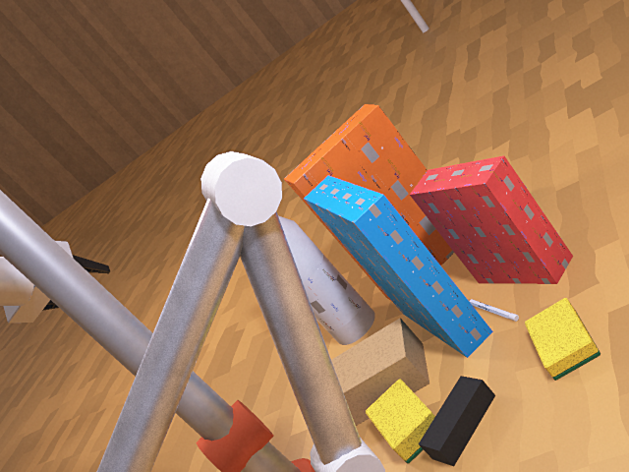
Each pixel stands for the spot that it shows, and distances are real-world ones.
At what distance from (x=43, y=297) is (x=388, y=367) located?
54.4cm

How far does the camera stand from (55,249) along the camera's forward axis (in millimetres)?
894

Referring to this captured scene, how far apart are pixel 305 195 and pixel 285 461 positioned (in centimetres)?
41.7

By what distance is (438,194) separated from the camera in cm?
103.1

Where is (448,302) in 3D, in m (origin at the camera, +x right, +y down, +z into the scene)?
(0.191, 0.095, 1.001)

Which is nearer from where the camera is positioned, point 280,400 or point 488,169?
point 488,169

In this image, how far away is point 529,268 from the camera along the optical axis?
3.390ft

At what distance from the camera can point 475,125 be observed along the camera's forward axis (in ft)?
5.357

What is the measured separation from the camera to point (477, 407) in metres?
0.916

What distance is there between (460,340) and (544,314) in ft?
0.437

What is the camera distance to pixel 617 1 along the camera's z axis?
64.05 inches

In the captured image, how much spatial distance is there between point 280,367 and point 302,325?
697 mm

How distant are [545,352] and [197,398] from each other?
1.504 feet

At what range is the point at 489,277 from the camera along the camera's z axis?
3.664 feet

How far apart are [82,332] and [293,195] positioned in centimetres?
95.2

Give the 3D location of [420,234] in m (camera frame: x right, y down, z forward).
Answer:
(0.187, -0.003, 1.244)

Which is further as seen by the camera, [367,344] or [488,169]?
[367,344]

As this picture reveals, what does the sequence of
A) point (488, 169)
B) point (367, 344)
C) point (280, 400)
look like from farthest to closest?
point (280, 400)
point (367, 344)
point (488, 169)

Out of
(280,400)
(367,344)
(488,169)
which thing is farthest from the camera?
(280,400)

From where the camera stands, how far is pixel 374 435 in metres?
1.041

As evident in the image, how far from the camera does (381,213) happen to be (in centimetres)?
94.0

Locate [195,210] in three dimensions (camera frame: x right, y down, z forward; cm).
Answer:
(-45.9, -9.7, 275.4)
